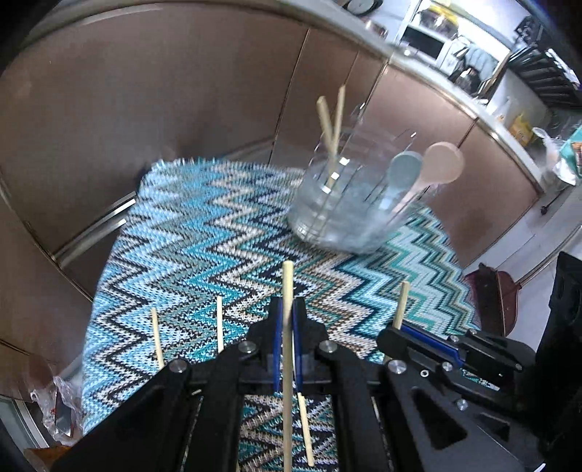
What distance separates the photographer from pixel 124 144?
23.1 centimetres

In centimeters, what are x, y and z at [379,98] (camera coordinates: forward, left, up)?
(76.8, -40.3, 64.2)

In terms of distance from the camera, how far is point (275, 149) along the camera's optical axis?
0.572 m

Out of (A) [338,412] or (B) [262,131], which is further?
(B) [262,131]

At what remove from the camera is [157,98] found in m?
0.221

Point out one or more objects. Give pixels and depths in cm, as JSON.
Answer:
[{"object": "zigzag mat", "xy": [189, 232], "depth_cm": 25.4}]

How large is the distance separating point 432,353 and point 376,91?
1033 mm

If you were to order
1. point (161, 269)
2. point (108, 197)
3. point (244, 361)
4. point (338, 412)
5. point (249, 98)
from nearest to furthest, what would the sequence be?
1. point (338, 412)
2. point (244, 361)
3. point (161, 269)
4. point (108, 197)
5. point (249, 98)

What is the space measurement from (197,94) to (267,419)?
432mm

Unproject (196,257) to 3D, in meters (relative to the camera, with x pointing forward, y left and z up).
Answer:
(0.239, 0.104, -0.015)

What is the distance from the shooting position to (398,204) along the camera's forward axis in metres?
0.234

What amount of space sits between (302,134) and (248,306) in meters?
0.580

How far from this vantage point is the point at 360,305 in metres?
0.257

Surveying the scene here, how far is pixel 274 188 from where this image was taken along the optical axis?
0.333 meters

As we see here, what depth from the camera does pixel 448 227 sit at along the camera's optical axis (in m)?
0.885

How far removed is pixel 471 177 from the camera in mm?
689

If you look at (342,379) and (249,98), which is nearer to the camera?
(342,379)

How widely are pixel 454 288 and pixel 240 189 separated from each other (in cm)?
40.6
